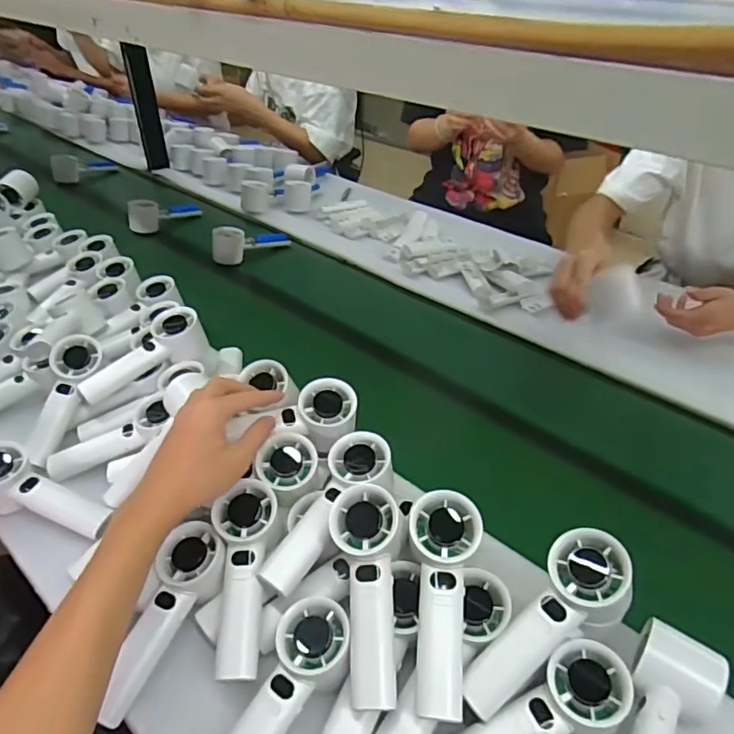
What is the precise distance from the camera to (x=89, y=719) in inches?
14.11

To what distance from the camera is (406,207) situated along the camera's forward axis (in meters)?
1.158

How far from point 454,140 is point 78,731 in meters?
1.476

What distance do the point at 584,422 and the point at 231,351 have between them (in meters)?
0.536

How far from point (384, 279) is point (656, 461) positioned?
51.8 cm

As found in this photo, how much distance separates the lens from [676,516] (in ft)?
2.068

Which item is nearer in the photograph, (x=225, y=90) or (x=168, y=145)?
(x=168, y=145)

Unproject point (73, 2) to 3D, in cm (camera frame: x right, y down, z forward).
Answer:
(-33.5, -41.6, 63.2)

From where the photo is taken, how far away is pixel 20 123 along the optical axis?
1.871m

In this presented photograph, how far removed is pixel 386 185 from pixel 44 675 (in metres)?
1.784

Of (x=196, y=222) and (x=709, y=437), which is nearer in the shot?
(x=709, y=437)

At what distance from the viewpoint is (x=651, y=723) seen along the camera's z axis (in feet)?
1.295

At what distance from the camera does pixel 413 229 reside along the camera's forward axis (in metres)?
1.097

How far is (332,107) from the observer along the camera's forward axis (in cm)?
159.1

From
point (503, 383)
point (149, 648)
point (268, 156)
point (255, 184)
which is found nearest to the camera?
point (149, 648)

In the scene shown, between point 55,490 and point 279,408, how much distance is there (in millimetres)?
251

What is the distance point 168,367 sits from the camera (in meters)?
0.680

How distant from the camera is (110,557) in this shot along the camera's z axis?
39.5cm

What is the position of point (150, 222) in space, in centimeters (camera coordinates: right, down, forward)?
(-44.1, -29.4, 113.1)

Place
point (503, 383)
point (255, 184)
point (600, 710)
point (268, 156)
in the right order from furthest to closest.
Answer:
point (268, 156) → point (255, 184) → point (503, 383) → point (600, 710)

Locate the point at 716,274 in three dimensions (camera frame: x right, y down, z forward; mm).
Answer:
(651, -172, 1034)

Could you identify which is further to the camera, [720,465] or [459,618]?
[720,465]

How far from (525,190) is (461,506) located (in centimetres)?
129.1
